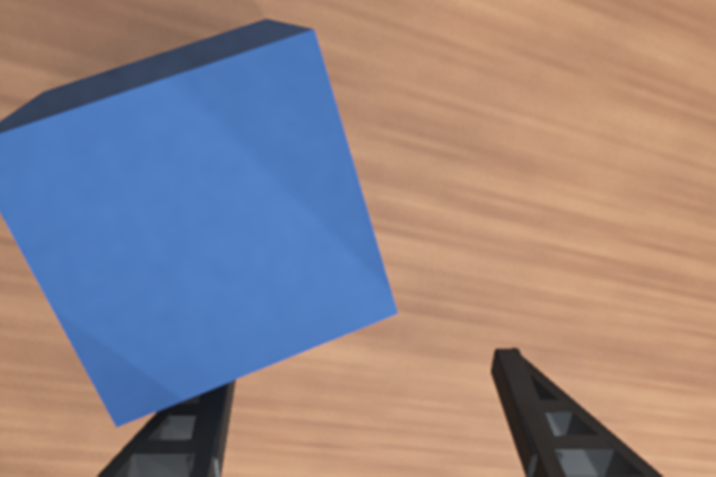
Within 0.024 meters, is the end effector aimed at point 320,40?
nope
Along the tool's pointing axis, how far past the tip is point 320,40? Tell me briefly.
Close to 0.053 meters.
Checking alignment with the block: does the arm go left or right? Tell me briefly.
Left, judging by the image.
Quick one: depth of the block? Tell me briefly.
Around 0.097 meters.
